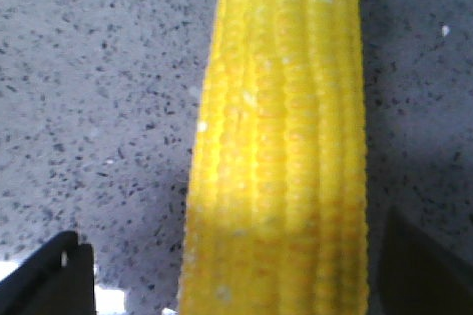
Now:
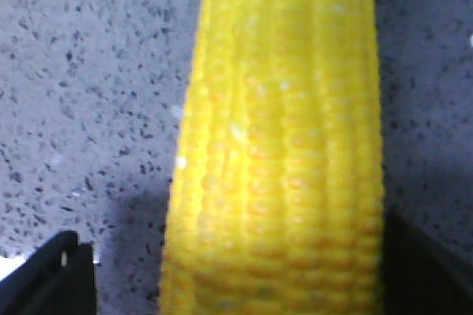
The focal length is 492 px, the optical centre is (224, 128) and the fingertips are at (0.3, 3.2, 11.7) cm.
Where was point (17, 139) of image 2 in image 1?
[60, 115]
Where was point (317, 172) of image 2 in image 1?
[311, 128]
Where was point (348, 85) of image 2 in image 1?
[336, 60]
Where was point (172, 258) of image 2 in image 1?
[196, 202]
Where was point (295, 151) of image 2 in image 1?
[294, 112]
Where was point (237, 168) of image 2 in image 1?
[248, 126]
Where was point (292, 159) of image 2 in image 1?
[291, 118]
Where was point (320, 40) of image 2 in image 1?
[313, 24]
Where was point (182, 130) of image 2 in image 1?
[202, 101]
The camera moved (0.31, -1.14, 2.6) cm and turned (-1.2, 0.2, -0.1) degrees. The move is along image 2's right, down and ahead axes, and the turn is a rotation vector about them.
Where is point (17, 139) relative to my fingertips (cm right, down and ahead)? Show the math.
Match in image 1: (60, 115)
Lens distortion: small
Corrected for the turn = (60, 115) rotated by (1.2, -0.2, 0.1) degrees = (58, 104)
Parallax in x = 58 − 17 = 41 px
Pixels from centre = 58 − 224 = -166 px
Depth = (focal length × move right − pixels from centre × move ahead) / parallax = (492 × 0.31 − (-166) × 2.6) / 41 = (152.52 − (-431.6)) / 41 = 584.12 / 41 = 14.2 cm
Right of the camera = (x − centre x) × depth / focal length = (17 − 224) × 14.2 / 492 = -6.0 cm
Down from the camera = (y − centre y) × depth / focal length = (139 − 128) × 14.2 / 492 = 0.3 cm
From the fingertips = (right, down, depth) − fingertips = (-6.0, 0.3, 14.2) − (0.3, 3.2, 11.7) = (-6.3, -2.9, 2.5) cm
Between the fingers? no
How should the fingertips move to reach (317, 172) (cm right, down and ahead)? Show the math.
Match in image 1: (311, 128)
Lens distortion: small
Corrected for the turn = (311, 128) rotated by (1.2, -0.2, 0.1) degrees = (309, 118)
Parallax in y = 118 − 172 = -54 px
Pixels from centre = 118 − 128 = -10 px
Depth = (focal length × move down − pixels from centre × move ahead) / parallax = (492 × (-1.14) − (-10) × 2.6) / (-54) = (-560.88 − (-26)) / (-54) = -534.88 / (-54) = 9.9 cm
Right of the camera = (x − centre x) × depth / focal length = (317 − 224) × 9.9 / 492 = 1.9 cm
Down from the camera = (y − centre y) × depth / focal length = (172 − 128) × 9.9 / 492 = 0.9 cm
From the fingertips = (right, down, depth) − fingertips = (1.9, 0.9, 9.9) − (0.3, 3.2, 11.7) = (1.6, -2.3, -1.8) cm
Between the fingers? no
